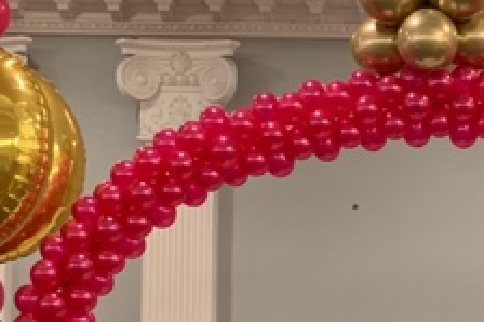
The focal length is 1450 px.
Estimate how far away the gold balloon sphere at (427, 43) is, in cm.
419.5
